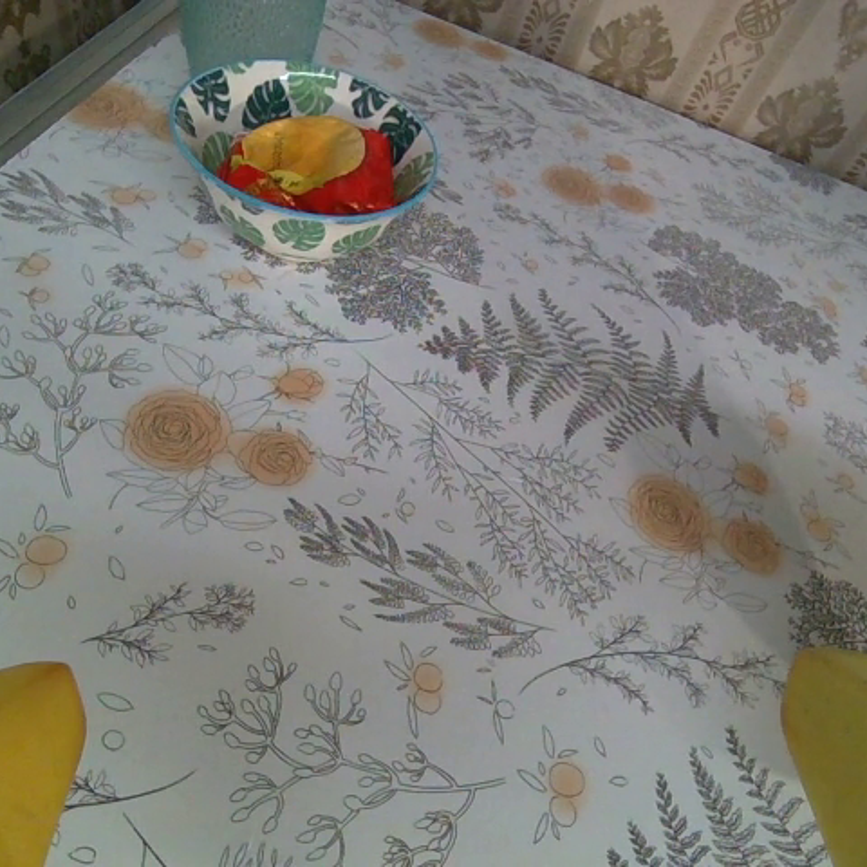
jaw alignment to the leaf-patterned bowl @ [307, 235]: Left by 50 mm; up by 16 mm
remaining fingertip advance to the leaf-patterned bowl @ [307, 235]: 242 mm
